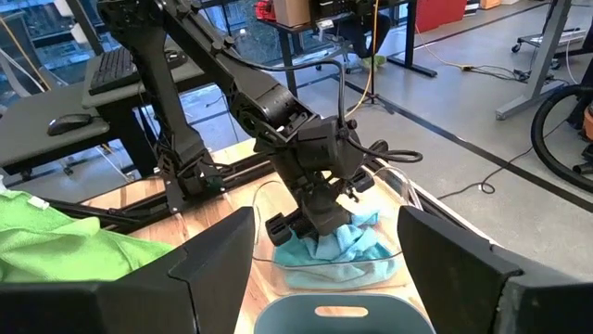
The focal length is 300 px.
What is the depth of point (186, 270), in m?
0.062
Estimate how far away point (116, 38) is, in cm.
44.0
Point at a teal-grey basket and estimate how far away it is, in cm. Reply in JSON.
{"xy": [289, 316], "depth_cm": 35.0}
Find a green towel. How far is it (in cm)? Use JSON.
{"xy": [56, 247], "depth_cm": 41.2}
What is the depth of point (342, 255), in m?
0.443
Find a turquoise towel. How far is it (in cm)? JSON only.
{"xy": [348, 247], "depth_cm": 44.1}
